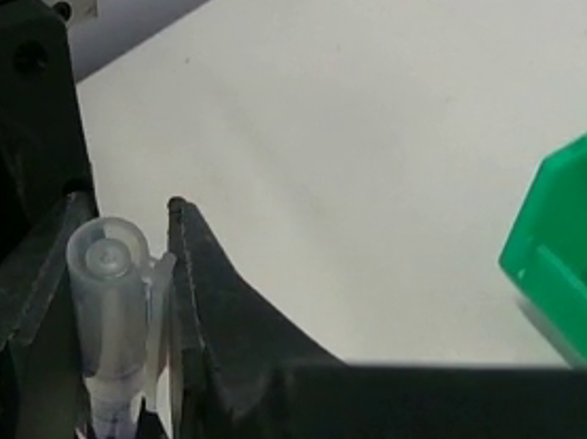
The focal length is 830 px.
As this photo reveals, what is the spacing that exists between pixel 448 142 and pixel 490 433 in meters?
0.521

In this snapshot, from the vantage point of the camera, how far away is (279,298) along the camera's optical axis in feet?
1.695

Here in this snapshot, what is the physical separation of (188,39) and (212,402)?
2.393 feet

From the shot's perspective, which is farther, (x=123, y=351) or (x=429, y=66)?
(x=429, y=66)

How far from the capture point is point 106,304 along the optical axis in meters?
0.109

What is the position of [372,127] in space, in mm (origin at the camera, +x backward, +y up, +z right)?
(-580, 64, 53)

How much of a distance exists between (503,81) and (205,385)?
0.522m

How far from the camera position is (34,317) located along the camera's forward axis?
0.294 feet

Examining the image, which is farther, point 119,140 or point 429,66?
point 119,140

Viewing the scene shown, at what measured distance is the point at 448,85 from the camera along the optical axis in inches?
22.79

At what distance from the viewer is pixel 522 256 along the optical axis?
42.5 centimetres

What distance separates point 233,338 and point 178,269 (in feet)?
0.083

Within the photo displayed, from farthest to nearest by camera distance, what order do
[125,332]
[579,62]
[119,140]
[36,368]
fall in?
1. [119,140]
2. [579,62]
3. [125,332]
4. [36,368]

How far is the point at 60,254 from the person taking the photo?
0.372 feet

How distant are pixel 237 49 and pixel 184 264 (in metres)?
0.613

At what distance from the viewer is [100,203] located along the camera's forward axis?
64.0 centimetres

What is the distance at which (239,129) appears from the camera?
2.076ft

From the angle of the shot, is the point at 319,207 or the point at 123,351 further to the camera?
the point at 319,207

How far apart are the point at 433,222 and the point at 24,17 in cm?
37.5

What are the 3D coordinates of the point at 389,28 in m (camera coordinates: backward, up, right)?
(-0.644, 0.147, 0.073)

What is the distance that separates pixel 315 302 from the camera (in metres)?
0.504

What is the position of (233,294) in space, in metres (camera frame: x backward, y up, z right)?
(-0.101, -0.009, -0.007)

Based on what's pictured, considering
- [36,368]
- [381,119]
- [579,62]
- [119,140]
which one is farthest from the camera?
[119,140]
